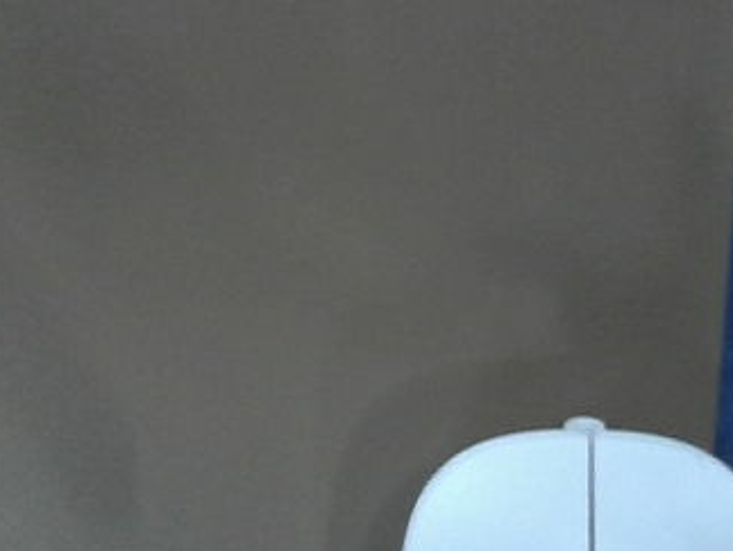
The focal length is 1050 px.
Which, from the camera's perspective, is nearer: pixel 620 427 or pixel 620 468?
pixel 620 468

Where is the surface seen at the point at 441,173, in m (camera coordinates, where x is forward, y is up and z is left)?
(0.160, 0.016, -0.011)

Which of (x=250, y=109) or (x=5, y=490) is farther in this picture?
(x=5, y=490)

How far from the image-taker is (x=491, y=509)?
14.6 cm

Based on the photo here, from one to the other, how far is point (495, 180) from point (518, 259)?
13 millimetres

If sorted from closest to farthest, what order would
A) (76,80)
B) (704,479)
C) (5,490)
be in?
(704,479) → (76,80) → (5,490)

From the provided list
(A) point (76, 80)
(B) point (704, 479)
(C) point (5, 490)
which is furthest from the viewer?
(C) point (5, 490)

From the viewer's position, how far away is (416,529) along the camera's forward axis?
0.149m

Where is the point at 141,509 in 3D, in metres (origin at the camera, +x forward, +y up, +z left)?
(0.186, -0.039, 0.037)

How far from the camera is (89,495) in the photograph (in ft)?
0.612

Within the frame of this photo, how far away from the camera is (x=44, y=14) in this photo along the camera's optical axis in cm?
16.3

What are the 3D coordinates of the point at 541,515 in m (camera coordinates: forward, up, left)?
(0.144, -0.033, -0.024)

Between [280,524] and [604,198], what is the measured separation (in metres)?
0.077

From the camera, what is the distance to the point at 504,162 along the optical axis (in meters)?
0.157

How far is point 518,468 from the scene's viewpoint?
146 millimetres

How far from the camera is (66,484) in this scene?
187 mm

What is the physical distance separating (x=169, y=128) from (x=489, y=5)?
0.053m

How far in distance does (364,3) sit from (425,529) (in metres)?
0.076

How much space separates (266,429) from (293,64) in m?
0.060

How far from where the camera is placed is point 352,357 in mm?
171

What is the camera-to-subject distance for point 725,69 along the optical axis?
0.148 meters

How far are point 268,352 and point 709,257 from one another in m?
0.071

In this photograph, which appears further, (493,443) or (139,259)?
(139,259)
